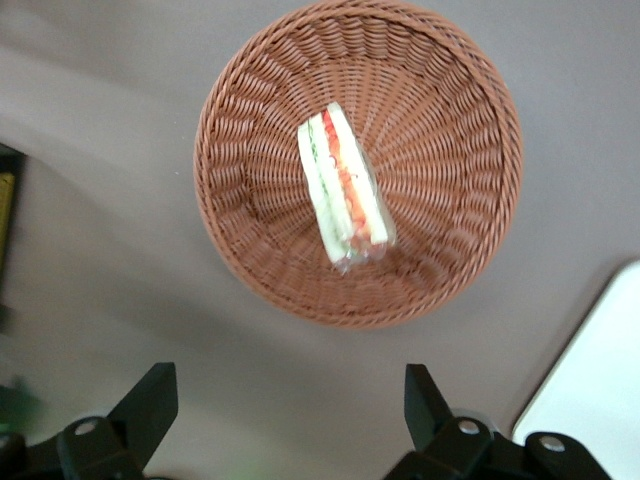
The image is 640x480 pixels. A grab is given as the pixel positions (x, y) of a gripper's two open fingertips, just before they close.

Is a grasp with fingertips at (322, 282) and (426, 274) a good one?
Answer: No

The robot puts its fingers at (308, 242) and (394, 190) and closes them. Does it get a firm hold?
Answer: Yes

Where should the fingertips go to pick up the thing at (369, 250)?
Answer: [[303, 233], [398, 195]]

